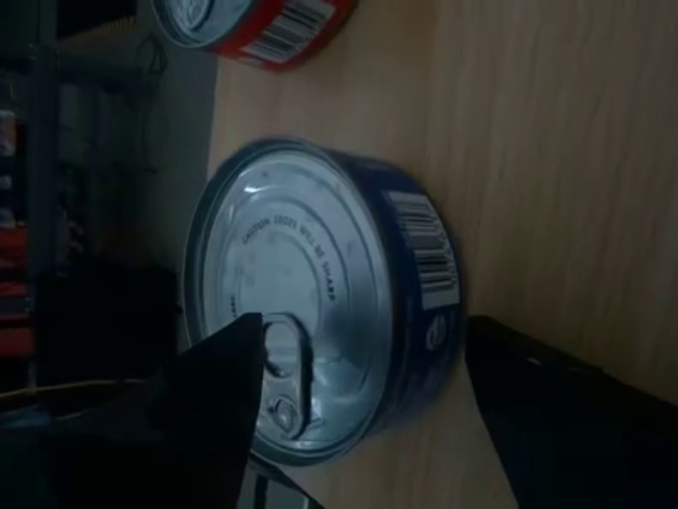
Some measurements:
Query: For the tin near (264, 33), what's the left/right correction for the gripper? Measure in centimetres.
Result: left: 3
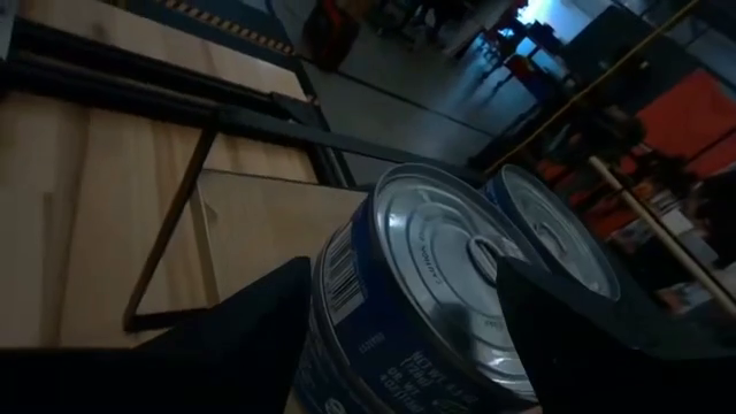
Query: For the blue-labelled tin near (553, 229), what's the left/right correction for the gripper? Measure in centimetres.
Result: right: 8
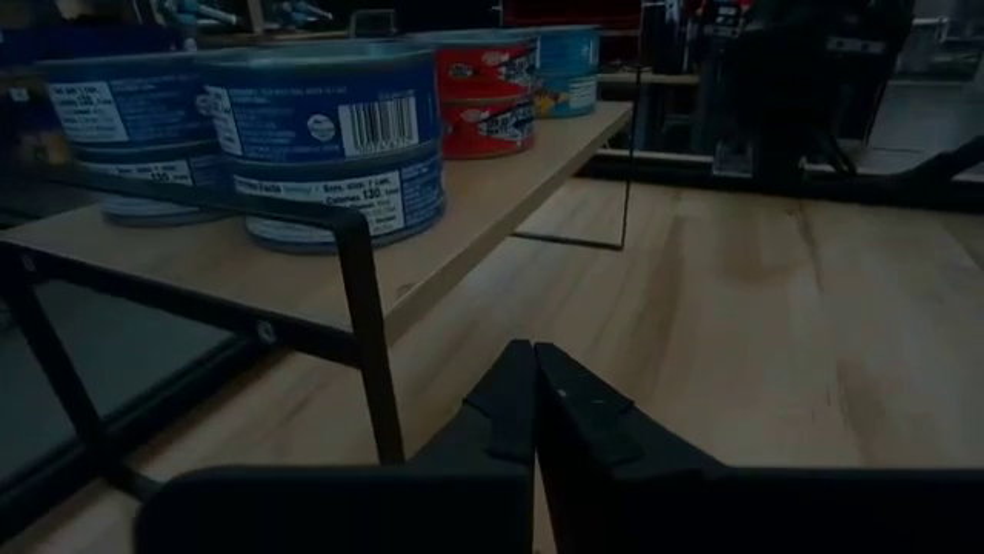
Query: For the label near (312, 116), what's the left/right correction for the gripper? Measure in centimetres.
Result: left: 7
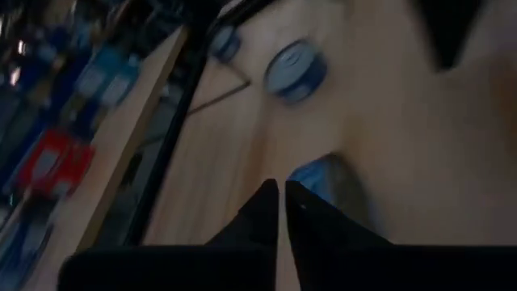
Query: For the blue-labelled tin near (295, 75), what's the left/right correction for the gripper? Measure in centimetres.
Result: right: 3
